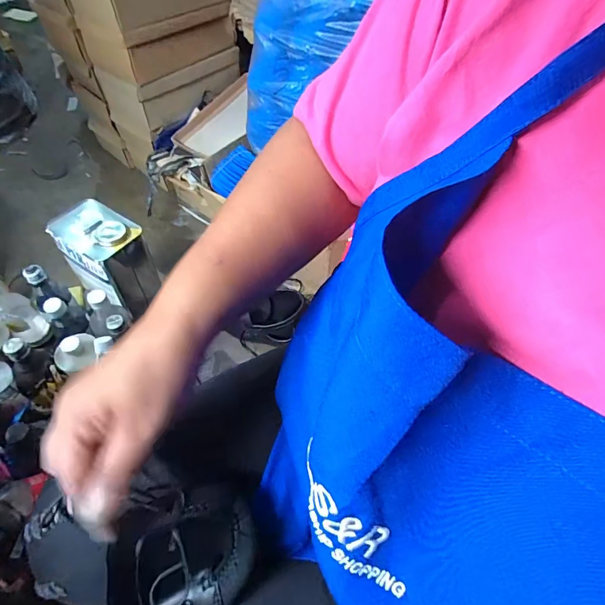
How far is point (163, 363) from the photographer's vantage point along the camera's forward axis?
228mm

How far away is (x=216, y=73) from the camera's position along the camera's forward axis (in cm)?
100.3

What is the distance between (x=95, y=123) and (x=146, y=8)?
1.401 feet

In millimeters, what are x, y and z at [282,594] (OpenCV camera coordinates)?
(-15, 221, 290)

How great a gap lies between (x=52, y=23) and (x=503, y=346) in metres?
1.251

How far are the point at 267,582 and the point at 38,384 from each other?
559 millimetres

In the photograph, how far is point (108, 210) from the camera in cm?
74.9

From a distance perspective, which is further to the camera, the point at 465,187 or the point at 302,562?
the point at 302,562

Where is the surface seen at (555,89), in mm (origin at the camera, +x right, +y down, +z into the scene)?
(89, -75, 136)

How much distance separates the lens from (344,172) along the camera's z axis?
27.3 cm

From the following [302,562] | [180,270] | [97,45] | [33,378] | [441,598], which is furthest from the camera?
[97,45]

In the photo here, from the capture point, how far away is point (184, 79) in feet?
3.089

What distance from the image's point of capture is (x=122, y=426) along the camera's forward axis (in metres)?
0.215

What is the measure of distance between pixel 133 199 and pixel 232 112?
364mm

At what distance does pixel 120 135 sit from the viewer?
1.071 meters

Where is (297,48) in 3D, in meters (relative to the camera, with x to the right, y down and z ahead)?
(-0.010, -0.442, 0.668)

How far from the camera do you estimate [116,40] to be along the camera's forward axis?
0.785 meters

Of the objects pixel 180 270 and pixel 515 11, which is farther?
pixel 180 270

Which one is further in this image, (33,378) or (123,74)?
(123,74)

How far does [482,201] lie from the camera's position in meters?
0.158

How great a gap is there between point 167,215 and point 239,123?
31.8 cm

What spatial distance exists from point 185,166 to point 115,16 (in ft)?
1.020

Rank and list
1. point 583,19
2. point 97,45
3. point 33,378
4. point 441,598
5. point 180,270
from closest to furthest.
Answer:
point 583,19 → point 441,598 → point 180,270 → point 33,378 → point 97,45
